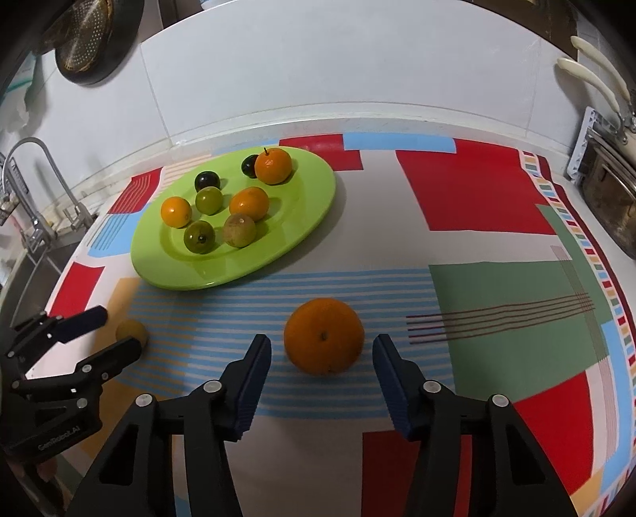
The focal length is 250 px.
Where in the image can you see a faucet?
(43, 233)

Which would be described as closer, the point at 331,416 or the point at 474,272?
the point at 331,416

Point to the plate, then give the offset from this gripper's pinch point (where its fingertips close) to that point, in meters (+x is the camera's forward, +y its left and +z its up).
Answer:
(314, 199), offset (0.073, 0.007, 0.100)

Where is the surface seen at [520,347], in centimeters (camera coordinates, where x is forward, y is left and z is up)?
(12.0, -13.6, -5.0)

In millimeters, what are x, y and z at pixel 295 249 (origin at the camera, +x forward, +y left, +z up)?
(191, 20, 19)

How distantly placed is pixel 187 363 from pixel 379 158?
11.41 inches

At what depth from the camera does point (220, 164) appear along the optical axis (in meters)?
0.274

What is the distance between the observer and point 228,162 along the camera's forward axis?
0.903 ft

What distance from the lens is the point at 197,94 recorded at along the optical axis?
24.5cm

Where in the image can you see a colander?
(85, 32)

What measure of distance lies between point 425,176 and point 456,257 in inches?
4.70

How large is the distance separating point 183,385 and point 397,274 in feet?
0.542

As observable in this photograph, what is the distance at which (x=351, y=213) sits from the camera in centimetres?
21.2

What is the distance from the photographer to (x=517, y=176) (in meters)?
0.240

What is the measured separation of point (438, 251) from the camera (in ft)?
0.580

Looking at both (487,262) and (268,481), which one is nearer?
(268,481)

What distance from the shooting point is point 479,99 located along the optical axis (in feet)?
0.751

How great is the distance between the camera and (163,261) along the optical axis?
182 millimetres

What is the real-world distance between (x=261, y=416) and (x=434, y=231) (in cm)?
18.8

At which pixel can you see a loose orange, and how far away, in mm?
[324,336], 111 mm

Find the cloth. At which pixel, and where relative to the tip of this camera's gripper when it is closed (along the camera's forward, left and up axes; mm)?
[477,191], offset (93, -172, 128)

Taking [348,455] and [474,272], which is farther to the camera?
[474,272]
